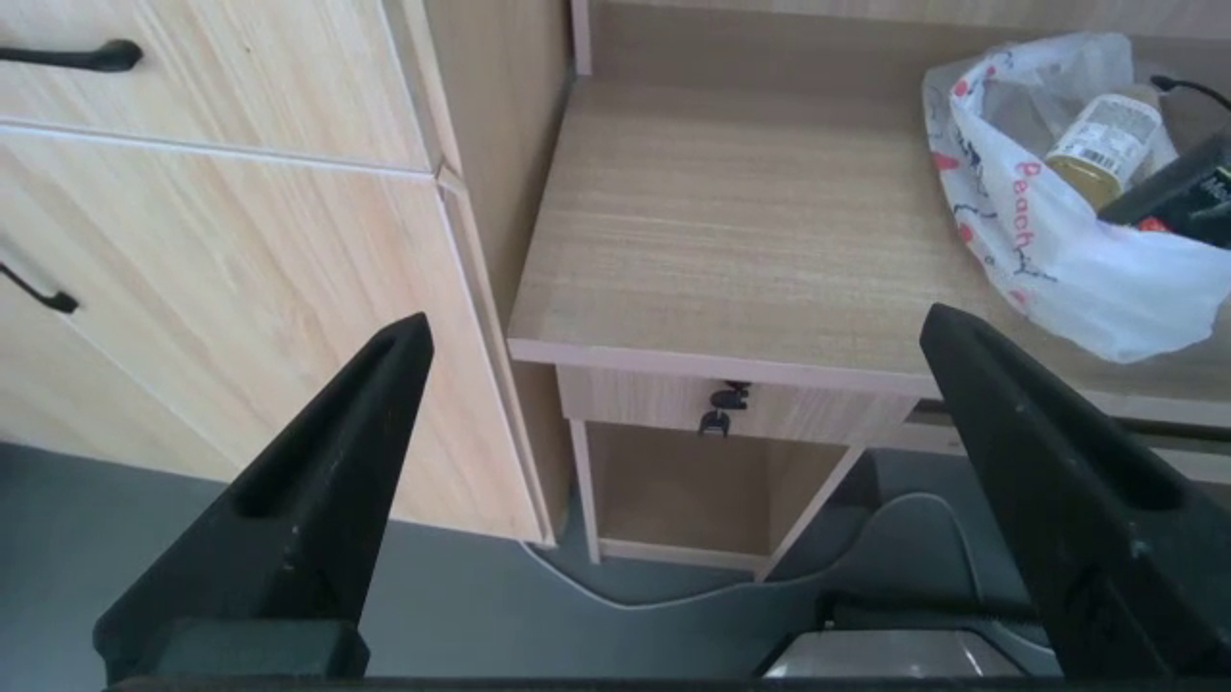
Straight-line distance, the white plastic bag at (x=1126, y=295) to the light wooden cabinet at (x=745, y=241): 0.256 m.
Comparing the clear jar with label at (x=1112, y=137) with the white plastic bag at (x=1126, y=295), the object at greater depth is the clear jar with label.
